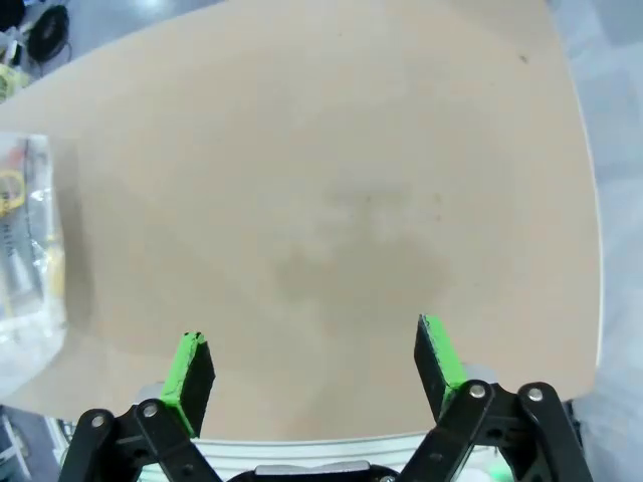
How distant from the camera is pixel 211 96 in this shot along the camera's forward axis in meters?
0.413

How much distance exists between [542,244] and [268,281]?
0.332m

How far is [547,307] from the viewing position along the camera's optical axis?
0.389 m

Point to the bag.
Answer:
[29, 261]

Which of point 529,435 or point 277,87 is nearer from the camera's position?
point 529,435

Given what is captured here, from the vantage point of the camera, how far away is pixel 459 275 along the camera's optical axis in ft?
1.303

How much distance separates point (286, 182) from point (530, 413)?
365 millimetres

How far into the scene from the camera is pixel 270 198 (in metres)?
0.412

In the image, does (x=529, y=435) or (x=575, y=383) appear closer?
(x=529, y=435)

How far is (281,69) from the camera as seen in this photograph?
15.85 inches

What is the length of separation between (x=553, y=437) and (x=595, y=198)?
1.453 ft

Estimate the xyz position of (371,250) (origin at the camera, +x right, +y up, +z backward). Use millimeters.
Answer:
(55, -3, -405)

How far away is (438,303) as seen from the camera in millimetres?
401

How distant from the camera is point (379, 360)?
1.348 ft

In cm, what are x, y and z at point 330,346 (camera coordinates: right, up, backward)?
(0.9, -11.6, -41.5)

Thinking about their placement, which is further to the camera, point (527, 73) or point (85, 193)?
point (85, 193)

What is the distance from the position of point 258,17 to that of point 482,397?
0.480 meters

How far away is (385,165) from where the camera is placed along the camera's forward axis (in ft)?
1.306
